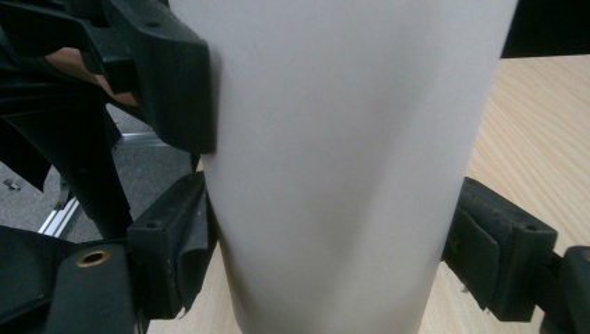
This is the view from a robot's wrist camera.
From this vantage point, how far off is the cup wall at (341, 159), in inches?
Looks like 2.1 inches.
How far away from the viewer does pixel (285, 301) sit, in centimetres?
The camera is 7.3 centimetres from pixel (285, 301).
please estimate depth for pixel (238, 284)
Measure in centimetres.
Roughly 8.2 centimetres from the viewpoint.
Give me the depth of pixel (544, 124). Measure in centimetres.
30.4 centimetres or so.
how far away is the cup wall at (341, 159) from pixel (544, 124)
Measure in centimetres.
Around 35.4 centimetres, point to point.
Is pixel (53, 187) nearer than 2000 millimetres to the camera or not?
Yes.
